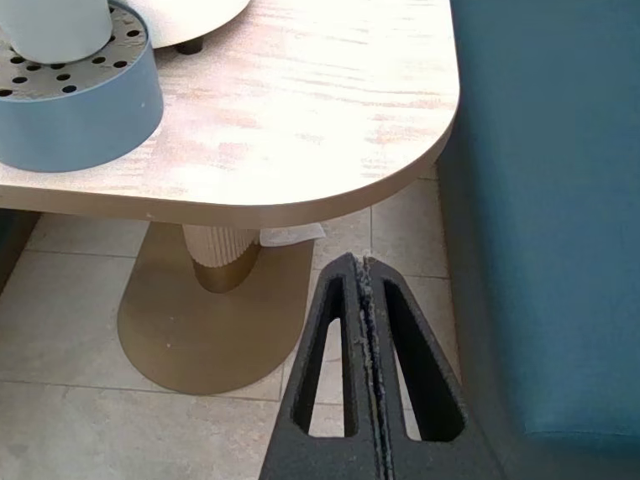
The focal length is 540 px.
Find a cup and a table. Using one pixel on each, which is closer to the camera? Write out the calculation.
Cup: at (50, 23), depth ~ 29.4 cm
Table: at (290, 104), depth ~ 37.1 cm
Depths: 29.4 < 37.1
Closer to the camera: cup
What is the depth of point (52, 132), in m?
0.302
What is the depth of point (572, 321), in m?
0.628
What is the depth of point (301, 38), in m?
0.422
